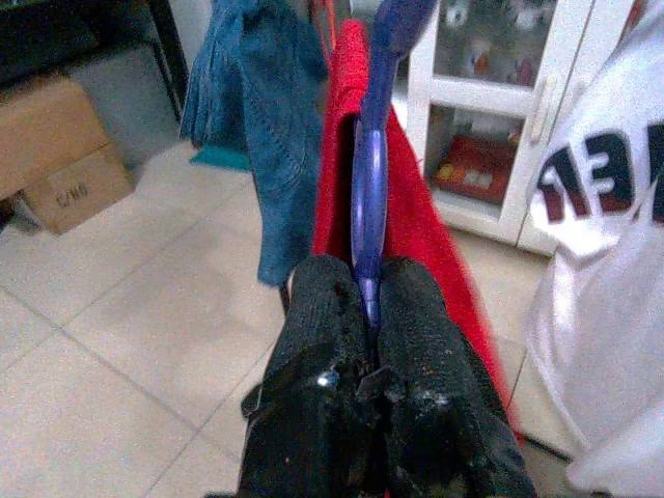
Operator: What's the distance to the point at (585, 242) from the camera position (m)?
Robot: Approx. 0.492 meters.
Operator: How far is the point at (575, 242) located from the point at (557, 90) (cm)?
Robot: Approx. 52.1 centimeters.
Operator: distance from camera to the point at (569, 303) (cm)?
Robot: Approx. 53.6 centimeters.
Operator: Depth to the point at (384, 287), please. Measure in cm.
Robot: Approx. 8.3 centimeters.
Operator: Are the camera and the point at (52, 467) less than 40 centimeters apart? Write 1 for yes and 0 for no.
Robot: 0
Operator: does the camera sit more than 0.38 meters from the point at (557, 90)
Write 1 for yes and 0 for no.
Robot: 1
